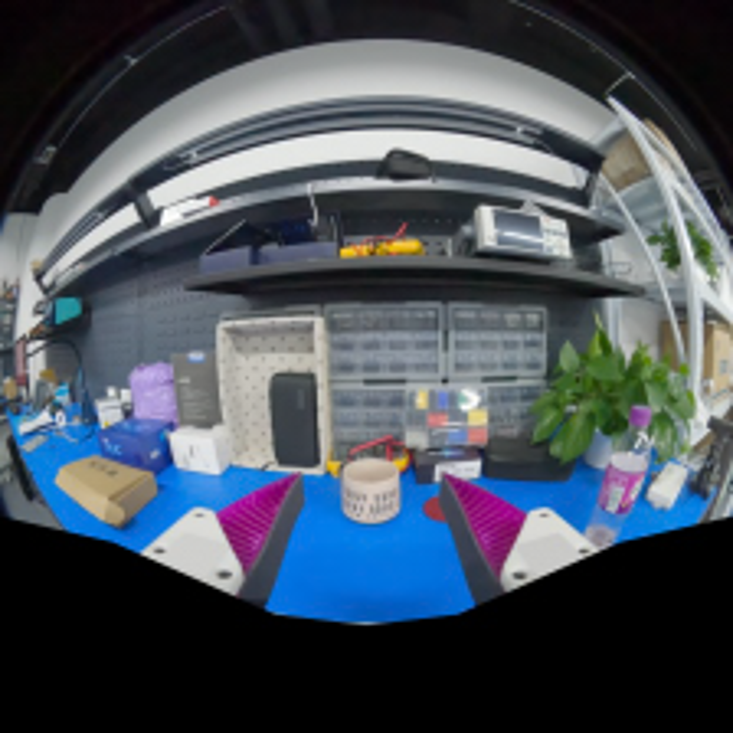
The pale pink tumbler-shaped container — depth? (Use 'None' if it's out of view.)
Looks like 407 millimetres.
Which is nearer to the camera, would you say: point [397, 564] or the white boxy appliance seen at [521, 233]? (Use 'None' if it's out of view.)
Pretty sure it's point [397, 564].
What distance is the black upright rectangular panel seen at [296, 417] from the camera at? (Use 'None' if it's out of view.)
The depth is 598 millimetres.
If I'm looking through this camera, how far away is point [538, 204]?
556 millimetres, roughly.
